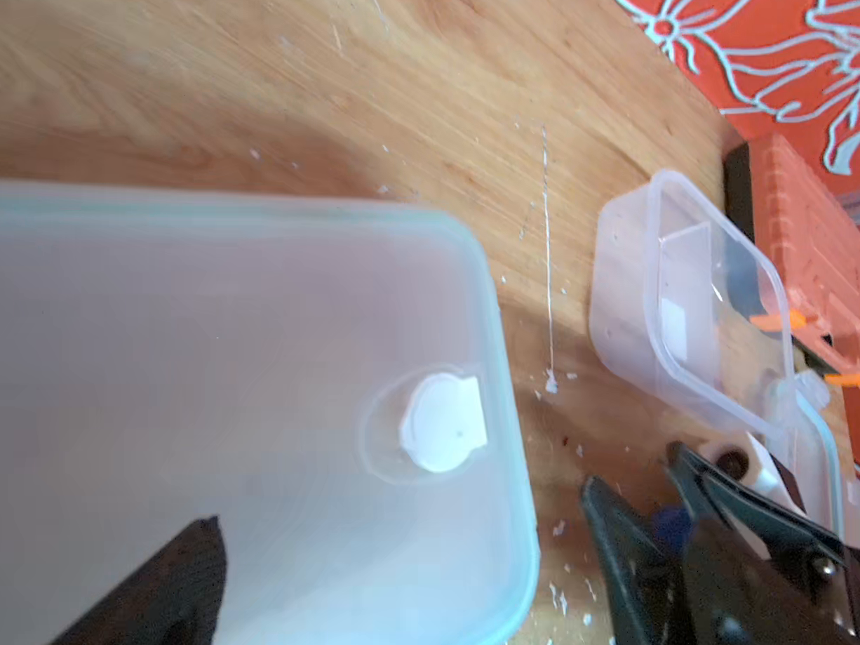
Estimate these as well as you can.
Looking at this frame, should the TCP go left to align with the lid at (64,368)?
yes
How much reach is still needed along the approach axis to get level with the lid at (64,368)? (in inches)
2.5 inches
